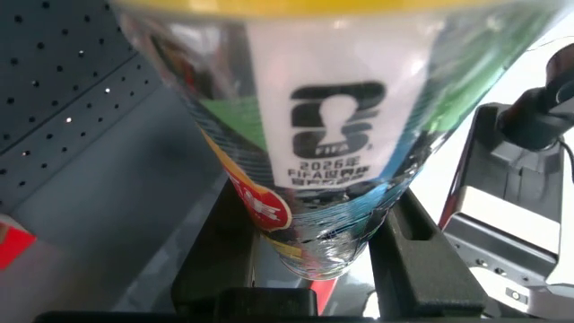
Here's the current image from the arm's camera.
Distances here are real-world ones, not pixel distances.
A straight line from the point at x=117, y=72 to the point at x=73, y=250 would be 194 millimeters long.
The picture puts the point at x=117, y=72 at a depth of 332 millimeters.
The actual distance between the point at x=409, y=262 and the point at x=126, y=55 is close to 368 millimeters.
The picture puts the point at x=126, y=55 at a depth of 332 millimeters.
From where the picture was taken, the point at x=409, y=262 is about 69 millimeters away.
